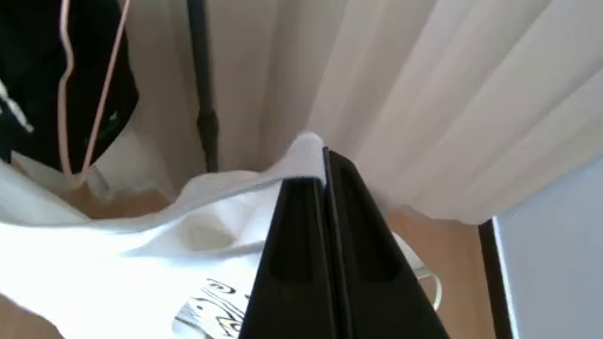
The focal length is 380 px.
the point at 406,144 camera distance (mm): 1065
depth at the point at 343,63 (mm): 812
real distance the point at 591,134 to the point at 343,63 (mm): 656
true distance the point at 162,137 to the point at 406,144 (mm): 708
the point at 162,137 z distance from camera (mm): 1137
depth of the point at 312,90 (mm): 877
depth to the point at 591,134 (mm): 956
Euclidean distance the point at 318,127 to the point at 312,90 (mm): 153
